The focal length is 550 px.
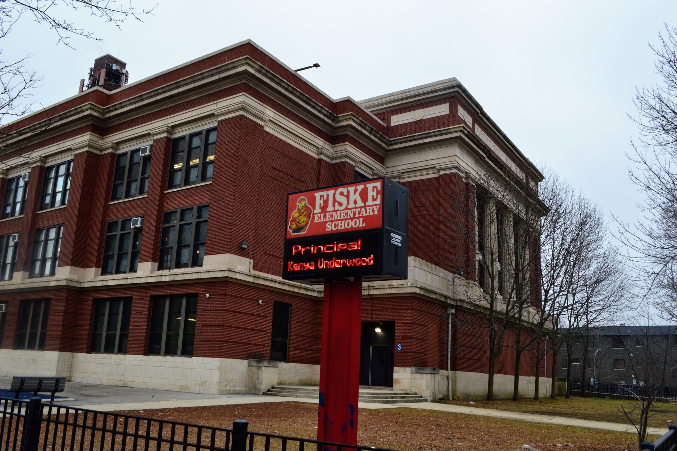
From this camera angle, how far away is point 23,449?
685 cm

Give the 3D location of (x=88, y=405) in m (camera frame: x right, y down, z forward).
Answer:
(-7.06, 5.09, 15.38)

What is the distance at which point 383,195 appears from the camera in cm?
877

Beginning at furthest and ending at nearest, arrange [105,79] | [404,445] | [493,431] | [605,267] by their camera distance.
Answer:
[105,79] → [605,267] → [493,431] → [404,445]

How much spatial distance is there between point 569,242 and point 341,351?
23.4 metres

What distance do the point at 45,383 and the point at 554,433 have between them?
46.0 ft

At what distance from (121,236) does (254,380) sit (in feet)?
36.2

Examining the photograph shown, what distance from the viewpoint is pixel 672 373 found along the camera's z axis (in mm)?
38688

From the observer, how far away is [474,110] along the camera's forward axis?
34.6 meters

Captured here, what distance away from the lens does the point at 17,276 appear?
106 ft

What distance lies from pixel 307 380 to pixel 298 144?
12.1m

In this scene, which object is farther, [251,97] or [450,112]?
[450,112]

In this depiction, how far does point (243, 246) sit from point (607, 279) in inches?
1114

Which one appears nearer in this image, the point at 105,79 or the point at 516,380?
the point at 516,380

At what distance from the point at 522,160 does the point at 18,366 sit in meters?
35.5

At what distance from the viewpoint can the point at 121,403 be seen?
55.3 feet

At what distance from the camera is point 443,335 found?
2773cm

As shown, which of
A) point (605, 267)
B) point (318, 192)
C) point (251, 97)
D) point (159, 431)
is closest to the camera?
point (159, 431)

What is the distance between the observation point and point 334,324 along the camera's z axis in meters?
9.08

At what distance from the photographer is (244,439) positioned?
16.9ft

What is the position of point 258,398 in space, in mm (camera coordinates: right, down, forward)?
(-3109, 6776, 21312)

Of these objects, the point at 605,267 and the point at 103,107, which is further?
the point at 605,267

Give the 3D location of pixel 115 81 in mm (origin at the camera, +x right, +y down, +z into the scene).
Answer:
(-21258, -13708, 51875)
